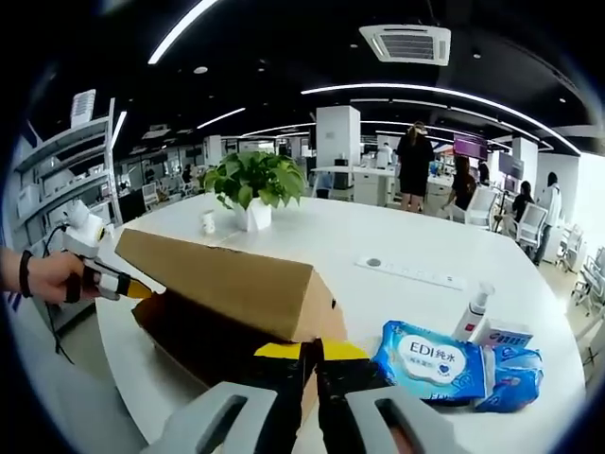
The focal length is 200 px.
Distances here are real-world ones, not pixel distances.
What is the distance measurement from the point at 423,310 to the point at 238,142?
21.827ft

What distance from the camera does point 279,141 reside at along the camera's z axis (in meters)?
5.55

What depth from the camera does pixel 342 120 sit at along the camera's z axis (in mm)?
4594

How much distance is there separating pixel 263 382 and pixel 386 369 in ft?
0.64

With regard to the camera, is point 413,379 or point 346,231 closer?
point 413,379

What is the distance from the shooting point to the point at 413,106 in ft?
13.13

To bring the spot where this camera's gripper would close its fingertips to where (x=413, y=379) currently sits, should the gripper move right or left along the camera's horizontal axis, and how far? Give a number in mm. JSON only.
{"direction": "right", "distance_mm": 116}

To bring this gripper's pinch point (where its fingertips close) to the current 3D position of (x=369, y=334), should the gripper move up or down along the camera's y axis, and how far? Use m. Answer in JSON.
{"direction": "down", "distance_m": 0.097}

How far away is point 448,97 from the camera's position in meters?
2.92

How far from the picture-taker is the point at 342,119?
4582mm

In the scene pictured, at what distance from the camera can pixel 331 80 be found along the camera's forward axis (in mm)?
3068

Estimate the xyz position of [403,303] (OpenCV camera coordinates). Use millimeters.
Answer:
(187, 121, 361)

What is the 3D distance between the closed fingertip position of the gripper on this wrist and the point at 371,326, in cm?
22.7

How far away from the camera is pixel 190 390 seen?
188 millimetres

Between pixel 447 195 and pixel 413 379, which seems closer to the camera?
pixel 413 379

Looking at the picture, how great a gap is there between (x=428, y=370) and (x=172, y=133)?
22.741ft

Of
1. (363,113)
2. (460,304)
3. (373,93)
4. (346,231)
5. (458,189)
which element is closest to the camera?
(460,304)

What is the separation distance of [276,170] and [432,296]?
568 millimetres

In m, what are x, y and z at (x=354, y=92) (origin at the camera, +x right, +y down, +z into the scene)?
(1.079, -3.748, 3.824)

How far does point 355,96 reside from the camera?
13.502ft

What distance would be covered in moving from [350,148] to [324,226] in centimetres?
486.2

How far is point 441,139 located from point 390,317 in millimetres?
6693

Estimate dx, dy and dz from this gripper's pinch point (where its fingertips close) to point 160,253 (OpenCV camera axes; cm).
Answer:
(-14.6, -4.6, 1.5)

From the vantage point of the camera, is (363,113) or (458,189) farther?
(363,113)

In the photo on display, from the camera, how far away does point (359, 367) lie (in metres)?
0.07

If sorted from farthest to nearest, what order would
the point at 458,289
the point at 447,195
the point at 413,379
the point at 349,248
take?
1. the point at 447,195
2. the point at 349,248
3. the point at 458,289
4. the point at 413,379

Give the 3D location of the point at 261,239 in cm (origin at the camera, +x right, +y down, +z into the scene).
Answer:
(-16.4, -1.1, 65.3)
